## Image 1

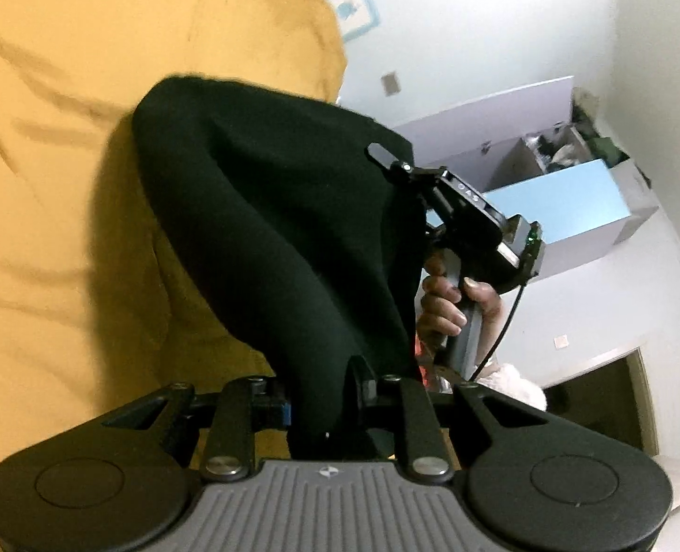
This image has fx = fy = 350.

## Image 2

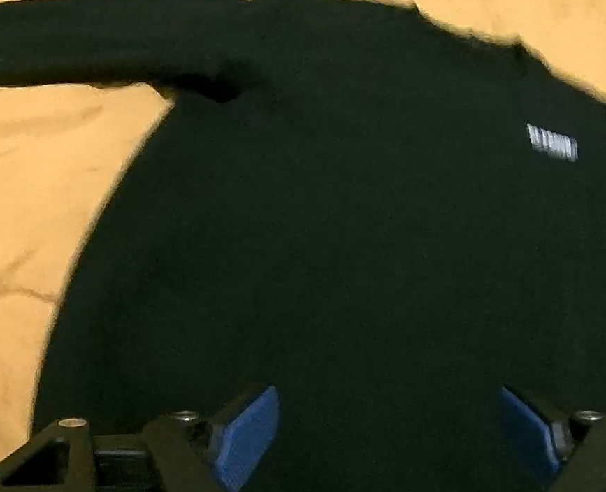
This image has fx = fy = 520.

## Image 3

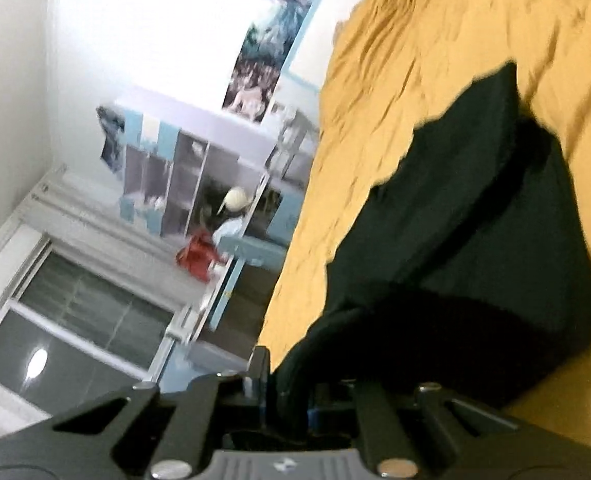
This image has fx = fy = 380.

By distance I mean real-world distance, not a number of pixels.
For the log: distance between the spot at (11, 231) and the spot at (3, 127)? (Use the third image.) 0.97 m
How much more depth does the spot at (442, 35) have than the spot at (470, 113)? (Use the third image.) 0.34 m
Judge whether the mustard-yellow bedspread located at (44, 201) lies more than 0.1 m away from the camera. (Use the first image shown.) Yes
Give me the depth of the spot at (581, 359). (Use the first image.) 1.79 m
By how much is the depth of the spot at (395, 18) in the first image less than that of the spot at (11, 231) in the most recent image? 1.24 m
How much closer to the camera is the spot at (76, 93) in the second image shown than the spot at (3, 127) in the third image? 1.83 m
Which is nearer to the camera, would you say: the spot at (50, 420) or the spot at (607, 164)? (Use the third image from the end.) The spot at (50, 420)
